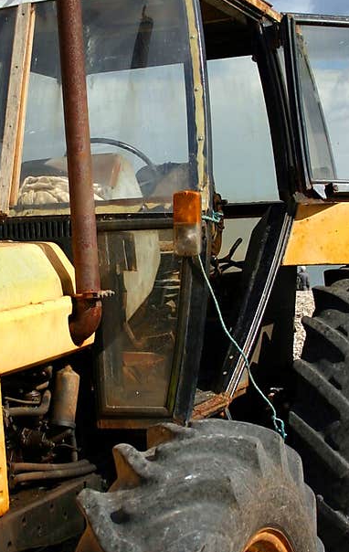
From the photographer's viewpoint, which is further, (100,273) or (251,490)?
(100,273)

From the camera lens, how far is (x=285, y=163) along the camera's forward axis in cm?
438

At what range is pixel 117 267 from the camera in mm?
3148

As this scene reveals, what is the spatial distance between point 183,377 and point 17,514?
754 mm

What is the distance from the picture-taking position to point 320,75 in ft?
14.5

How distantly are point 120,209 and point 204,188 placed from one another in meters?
0.29

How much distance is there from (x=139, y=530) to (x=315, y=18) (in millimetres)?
2801

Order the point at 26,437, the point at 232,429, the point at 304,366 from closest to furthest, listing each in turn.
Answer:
1. the point at 232,429
2. the point at 26,437
3. the point at 304,366

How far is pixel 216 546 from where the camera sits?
2.10 m

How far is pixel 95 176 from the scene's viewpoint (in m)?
3.30

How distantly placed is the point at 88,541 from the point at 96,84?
186cm

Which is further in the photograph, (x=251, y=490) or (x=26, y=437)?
(x=26, y=437)

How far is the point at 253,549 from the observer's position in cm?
244

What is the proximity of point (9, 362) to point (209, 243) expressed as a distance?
1.05 m

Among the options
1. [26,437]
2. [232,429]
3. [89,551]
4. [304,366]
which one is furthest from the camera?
[304,366]

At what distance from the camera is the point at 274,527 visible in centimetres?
245

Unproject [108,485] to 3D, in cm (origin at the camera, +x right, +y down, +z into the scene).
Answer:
(-23, 72, 319)

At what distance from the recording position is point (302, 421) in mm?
3528

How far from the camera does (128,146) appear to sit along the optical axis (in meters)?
3.42

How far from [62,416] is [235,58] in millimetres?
2530

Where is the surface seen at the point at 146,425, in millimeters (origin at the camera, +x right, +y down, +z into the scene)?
(-93, 496, 3118)

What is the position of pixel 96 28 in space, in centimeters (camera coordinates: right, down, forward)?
(-28, -89, 341)

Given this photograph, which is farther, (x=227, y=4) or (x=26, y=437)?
(x=227, y=4)
